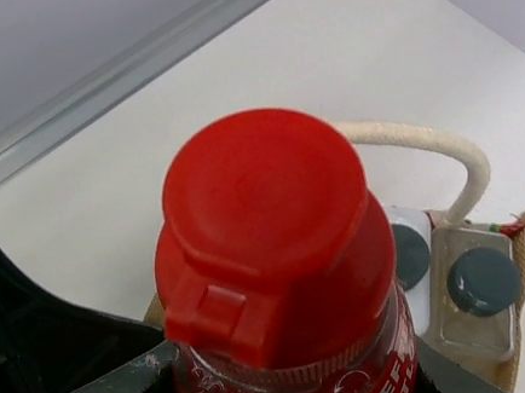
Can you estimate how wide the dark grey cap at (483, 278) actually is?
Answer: About 1.3in
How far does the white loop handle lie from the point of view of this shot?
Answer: About 7.4in
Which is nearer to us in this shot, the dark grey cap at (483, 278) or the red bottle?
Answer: The red bottle
